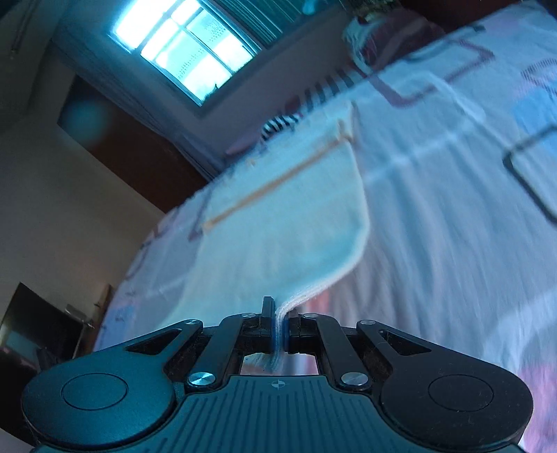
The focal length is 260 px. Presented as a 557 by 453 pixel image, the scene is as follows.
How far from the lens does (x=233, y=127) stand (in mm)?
2132

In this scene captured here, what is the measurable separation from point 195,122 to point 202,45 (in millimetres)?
742

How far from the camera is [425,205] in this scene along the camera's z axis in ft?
0.806

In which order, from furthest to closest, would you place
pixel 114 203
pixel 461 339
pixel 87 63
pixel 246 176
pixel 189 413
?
pixel 114 203, pixel 87 63, pixel 246 176, pixel 461 339, pixel 189 413

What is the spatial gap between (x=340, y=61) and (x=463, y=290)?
2052mm

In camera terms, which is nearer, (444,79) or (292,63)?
(444,79)

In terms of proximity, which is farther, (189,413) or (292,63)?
(292,63)

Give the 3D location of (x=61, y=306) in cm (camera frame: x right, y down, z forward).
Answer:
(-192.0, 59.2, 167.1)

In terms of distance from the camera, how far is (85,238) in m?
2.111

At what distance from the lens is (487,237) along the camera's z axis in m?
0.177

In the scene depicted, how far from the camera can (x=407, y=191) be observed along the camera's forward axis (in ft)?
0.893

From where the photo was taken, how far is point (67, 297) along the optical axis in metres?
1.768

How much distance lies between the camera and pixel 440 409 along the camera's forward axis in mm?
39

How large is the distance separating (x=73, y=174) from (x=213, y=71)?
1851mm

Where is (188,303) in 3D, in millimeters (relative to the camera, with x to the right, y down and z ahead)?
(-159, 114, 443)

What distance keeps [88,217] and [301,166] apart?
265.2 centimetres

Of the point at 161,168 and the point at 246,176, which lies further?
the point at 161,168

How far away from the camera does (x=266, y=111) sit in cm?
199.8

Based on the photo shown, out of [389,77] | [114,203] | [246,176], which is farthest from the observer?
[114,203]

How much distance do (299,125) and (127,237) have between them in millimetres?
2534

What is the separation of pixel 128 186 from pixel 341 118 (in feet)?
9.558

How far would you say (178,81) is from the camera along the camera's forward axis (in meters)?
1.981

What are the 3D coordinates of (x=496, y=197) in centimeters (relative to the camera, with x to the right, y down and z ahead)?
(21.8, -4.2, 18.4)
